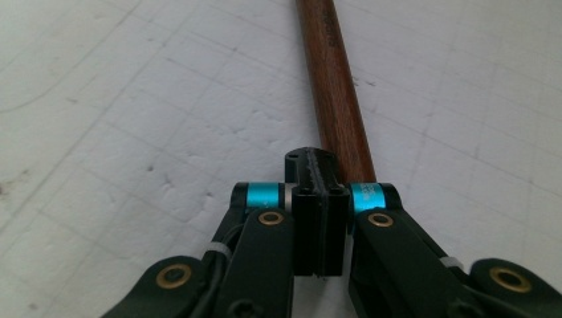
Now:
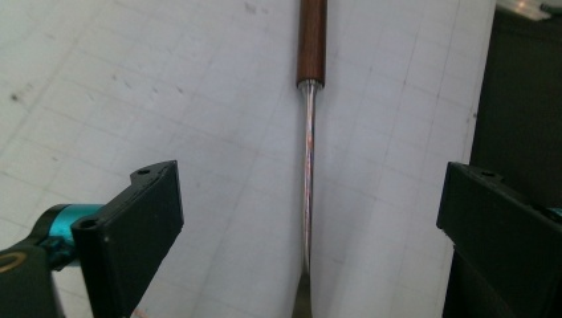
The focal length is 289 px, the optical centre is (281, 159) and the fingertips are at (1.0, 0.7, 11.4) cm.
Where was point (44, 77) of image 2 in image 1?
[50, 160]
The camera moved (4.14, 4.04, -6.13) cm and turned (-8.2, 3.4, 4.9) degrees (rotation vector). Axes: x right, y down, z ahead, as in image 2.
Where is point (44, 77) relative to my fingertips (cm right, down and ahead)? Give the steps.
Same point in image 1: (50, 160)
Lens distortion: small
Without the rotation = (50, 160) rotated by (8.2, -3.4, -4.9) degrees = (18, 139)
Parallax in y = 139 − 77 = 62 px
Pixels from centre = 139 − 159 = -20 px
Depth = (focal length × move down − pixels from centre × move ahead) / parallax = (289 × 4.04 − (-20) × (-6.13)) / 62 = (1167.56 − 122.6) / 62 = 1044.96 / 62 = 16.9 cm
Right of the camera = (x − centre x) × depth / focal length = (44 − 281) × 16.9 / 289 = -13.9 cm
Down from the camera = (y − centre y) × depth / focal length = (77 − 159) × 16.9 / 289 = -4.8 cm
From the fingertips = (right, down, depth) − fingertips = (-13.9, -4.8, 16.9) − (1.0, 0.7, 11.4) = (-14.9, -5.5, 5.5) cm
Between the fingers? no
